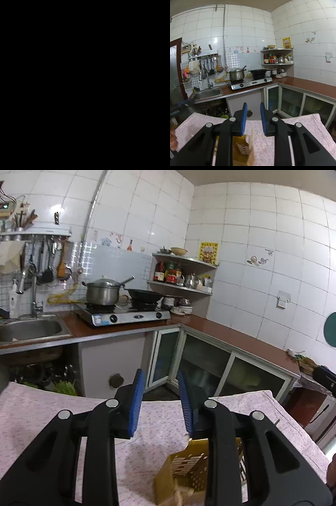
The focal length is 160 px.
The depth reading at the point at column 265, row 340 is 1.5 m.
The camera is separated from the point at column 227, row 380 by 1.2 m.
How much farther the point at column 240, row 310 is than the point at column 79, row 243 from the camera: 0.6 m.
